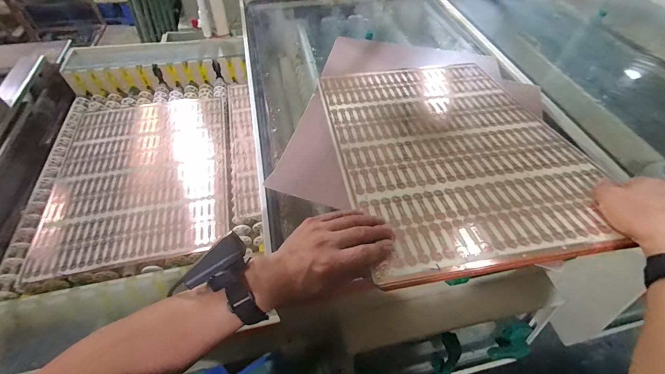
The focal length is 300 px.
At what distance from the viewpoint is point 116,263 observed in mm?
595

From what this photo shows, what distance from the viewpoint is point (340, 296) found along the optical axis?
56.0cm

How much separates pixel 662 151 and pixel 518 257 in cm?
54.7

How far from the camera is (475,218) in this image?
394 millimetres

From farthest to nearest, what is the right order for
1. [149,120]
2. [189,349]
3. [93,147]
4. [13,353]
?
1. [149,120]
2. [93,147]
3. [13,353]
4. [189,349]

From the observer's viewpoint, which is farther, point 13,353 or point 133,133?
point 133,133

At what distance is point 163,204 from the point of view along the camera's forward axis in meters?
0.687

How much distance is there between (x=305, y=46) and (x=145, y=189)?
0.582m

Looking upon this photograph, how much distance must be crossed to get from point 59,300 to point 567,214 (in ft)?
2.576

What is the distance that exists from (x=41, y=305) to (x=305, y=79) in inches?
30.61

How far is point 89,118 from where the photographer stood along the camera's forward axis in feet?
2.738

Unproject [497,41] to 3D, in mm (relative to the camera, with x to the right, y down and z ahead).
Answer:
(490, -431, 893)

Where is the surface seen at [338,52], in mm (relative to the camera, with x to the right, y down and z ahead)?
(15, -342, 766)

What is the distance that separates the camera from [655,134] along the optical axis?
618mm

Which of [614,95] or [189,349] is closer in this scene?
[189,349]

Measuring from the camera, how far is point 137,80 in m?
0.939

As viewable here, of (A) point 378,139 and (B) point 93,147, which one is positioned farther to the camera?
(B) point 93,147

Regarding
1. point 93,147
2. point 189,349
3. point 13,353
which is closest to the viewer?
point 189,349

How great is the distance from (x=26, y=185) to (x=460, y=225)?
992 millimetres

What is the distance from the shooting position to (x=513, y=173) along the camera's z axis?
456mm

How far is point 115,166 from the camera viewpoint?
0.741 meters

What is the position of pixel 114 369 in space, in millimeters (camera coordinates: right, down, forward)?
(-215, 180, 297)
